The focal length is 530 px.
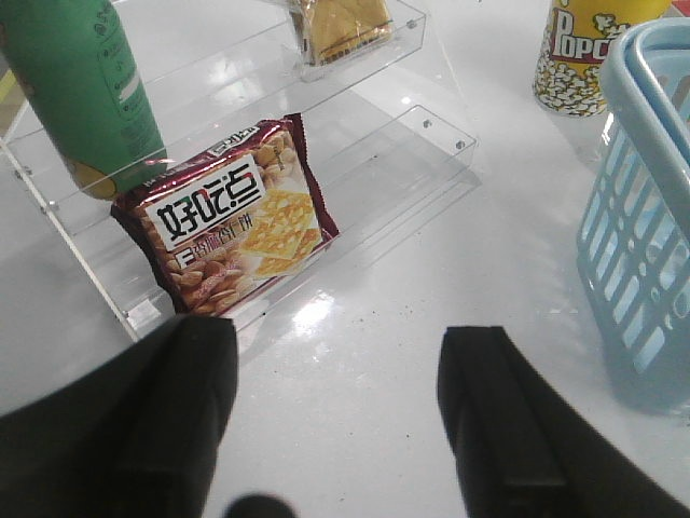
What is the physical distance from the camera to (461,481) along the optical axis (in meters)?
0.095

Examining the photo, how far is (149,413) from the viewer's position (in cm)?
8.2

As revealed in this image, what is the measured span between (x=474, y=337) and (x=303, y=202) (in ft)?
1.026

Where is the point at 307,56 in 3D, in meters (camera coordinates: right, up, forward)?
(-0.031, 0.146, 0.435)

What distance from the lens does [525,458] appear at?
75 mm

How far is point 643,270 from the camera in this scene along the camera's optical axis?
340 mm

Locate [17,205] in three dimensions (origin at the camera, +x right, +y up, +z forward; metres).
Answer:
(-0.313, 0.028, 0.508)

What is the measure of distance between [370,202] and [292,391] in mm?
197

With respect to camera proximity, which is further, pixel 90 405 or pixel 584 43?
pixel 584 43

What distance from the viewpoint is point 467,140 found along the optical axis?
55.6cm

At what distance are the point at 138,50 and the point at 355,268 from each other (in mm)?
445

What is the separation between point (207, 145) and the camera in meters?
0.377

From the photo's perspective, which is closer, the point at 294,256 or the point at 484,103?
the point at 294,256

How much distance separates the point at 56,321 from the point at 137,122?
0.631 ft

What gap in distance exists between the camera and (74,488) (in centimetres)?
6.5

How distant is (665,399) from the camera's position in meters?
0.348

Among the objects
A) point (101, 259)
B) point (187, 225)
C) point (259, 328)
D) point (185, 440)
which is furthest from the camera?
point (101, 259)
